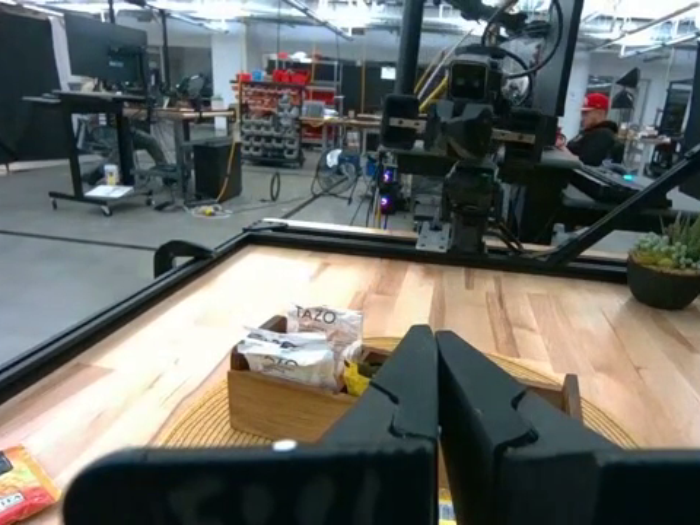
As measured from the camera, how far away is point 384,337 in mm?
650

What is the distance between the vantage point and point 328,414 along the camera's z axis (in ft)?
1.264

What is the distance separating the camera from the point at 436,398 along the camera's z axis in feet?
0.237

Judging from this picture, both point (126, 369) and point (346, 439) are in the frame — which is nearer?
point (346, 439)

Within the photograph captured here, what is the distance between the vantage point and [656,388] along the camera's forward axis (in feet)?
1.803

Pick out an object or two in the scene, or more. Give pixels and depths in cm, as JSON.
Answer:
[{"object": "tray", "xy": [276, 407], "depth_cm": 41.0}]

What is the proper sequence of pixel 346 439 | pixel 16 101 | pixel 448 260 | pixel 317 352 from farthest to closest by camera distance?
pixel 16 101
pixel 448 260
pixel 317 352
pixel 346 439

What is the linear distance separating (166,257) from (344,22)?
4742mm

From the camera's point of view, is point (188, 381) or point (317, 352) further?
point (188, 381)

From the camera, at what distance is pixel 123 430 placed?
1.517ft

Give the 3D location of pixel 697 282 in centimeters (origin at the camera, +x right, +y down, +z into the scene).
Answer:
(60.5, 3.4, 76.1)

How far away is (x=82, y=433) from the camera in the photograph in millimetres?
458

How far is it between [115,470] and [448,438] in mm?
62

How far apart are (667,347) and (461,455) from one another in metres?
0.728

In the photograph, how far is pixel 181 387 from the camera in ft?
1.744

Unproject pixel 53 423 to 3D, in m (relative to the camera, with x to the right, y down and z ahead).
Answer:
(-0.279, 0.153, 0.472)

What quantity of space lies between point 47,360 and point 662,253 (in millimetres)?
959

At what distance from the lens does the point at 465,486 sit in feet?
0.245
